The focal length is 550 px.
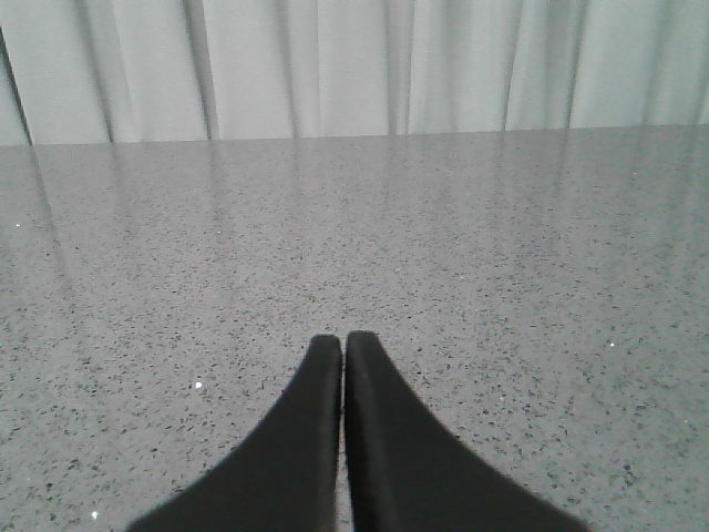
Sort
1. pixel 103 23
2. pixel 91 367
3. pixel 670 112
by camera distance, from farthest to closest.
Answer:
pixel 670 112
pixel 103 23
pixel 91 367

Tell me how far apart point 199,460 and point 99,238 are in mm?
255

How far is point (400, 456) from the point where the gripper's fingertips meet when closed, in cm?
4.8

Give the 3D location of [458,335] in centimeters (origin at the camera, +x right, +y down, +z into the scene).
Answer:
(6.6, 5.3, 31.1)

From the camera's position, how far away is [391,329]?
31.8 centimetres

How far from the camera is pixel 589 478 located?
0.221 metres

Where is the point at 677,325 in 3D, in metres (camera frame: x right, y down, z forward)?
(0.191, 0.047, 0.314)

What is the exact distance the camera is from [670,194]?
19.80 inches

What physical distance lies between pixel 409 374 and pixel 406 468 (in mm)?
217

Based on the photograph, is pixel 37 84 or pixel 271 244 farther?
pixel 37 84

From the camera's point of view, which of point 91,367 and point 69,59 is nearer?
point 91,367

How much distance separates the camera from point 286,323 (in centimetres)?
32.8

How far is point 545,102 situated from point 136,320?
0.606 meters

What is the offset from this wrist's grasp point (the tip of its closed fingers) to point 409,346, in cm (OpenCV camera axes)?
(3.7, 2.8, 18.2)

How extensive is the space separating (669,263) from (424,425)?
368 mm

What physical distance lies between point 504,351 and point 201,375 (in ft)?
0.531

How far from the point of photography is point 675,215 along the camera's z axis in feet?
1.505

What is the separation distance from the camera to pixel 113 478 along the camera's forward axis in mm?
216

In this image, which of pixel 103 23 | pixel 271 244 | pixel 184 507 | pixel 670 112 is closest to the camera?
pixel 184 507

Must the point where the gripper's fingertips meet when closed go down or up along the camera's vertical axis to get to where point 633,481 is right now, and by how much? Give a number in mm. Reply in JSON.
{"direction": "down", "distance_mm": 65}

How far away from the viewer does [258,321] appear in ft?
1.086

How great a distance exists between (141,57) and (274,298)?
45.5cm

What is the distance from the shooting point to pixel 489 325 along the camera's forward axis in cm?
31.9

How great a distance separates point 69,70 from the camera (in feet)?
2.218

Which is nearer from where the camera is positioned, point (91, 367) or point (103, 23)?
point (91, 367)

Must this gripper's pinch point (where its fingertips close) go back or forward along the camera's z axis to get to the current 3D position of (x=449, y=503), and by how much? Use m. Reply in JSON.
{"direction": "back", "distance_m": 0.059}

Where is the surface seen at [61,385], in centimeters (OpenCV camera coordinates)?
(-13.7, 7.0, 26.9)
